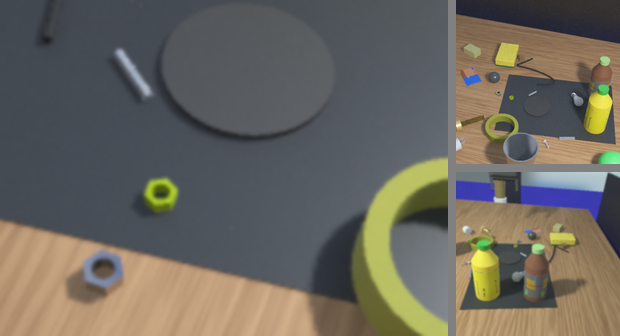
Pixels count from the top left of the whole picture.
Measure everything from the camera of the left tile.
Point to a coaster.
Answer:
(248, 71)

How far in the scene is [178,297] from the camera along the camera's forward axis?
1.161ft

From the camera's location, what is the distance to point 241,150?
0.400 meters

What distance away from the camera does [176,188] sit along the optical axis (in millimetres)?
385

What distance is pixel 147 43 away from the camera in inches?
17.14

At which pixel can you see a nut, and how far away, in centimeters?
(159,188), 38.0 centimeters
